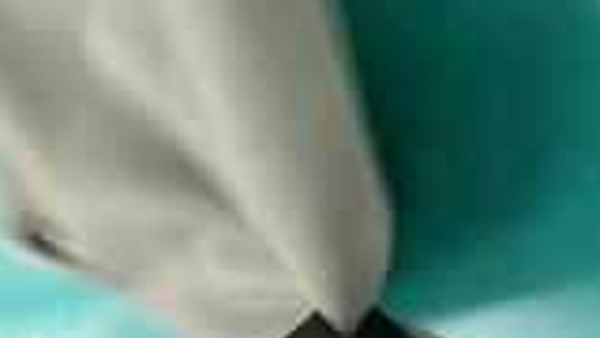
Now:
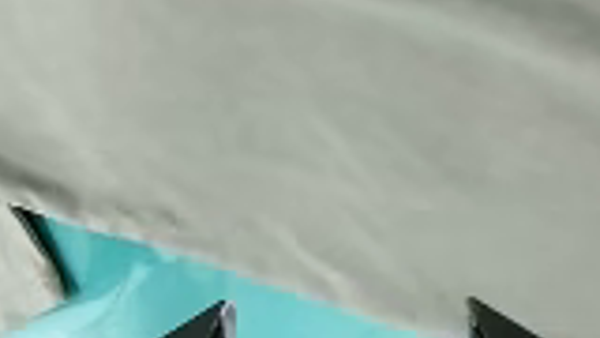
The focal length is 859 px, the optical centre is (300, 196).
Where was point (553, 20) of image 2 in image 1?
out of view
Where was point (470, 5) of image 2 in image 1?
out of view
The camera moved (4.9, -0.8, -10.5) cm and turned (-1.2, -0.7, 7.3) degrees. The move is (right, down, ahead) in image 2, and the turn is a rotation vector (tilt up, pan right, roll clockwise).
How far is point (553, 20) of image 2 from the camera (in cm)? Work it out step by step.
In image 1: out of view, so can't triangulate
Depth ≈ 28.1 cm
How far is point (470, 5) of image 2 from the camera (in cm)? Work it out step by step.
In image 1: out of view, so can't triangulate
Depth ≈ 29.3 cm
